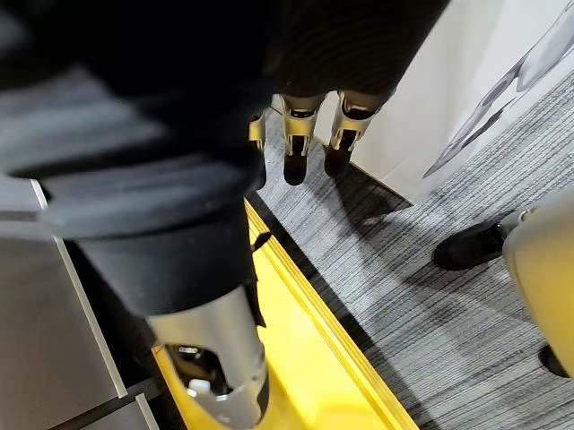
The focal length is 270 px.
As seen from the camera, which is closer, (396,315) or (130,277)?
(130,277)

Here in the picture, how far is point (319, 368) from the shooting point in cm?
41.5

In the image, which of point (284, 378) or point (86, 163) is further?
point (284, 378)

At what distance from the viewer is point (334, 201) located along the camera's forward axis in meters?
0.63

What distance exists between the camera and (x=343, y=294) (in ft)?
2.04

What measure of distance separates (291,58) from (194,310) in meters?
0.07

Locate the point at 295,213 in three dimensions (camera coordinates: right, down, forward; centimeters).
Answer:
(4.0, -3.3, 68.7)

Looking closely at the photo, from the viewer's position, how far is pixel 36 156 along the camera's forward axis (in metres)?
0.05

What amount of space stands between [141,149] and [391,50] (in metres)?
0.06

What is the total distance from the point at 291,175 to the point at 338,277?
1.629 feet

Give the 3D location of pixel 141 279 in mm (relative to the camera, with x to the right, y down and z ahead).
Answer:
(-34, 13, 65)

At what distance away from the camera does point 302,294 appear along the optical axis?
435 millimetres

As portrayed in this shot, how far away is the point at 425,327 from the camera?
0.53 metres

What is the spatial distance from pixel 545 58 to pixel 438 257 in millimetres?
354

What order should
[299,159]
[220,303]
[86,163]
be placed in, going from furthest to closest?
[299,159], [220,303], [86,163]

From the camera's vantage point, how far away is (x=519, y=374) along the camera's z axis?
45.6 cm

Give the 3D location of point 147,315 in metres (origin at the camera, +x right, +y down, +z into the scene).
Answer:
(-0.035, 0.023, 0.071)

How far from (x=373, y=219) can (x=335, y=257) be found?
124mm

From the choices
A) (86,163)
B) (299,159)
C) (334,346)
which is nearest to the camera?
(86,163)

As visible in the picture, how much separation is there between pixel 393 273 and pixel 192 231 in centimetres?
56.8

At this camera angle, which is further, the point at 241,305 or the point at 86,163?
the point at 241,305

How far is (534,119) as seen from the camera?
17.32 inches

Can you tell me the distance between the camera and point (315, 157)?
65.0 centimetres
